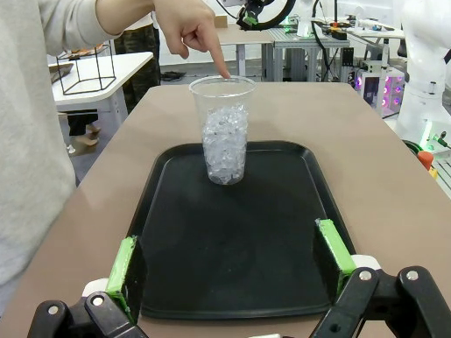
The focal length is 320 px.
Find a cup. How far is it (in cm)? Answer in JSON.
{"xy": [223, 133], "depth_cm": 42.6}
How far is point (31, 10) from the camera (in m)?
0.367
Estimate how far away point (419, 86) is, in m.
0.699
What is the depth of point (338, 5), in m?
2.557
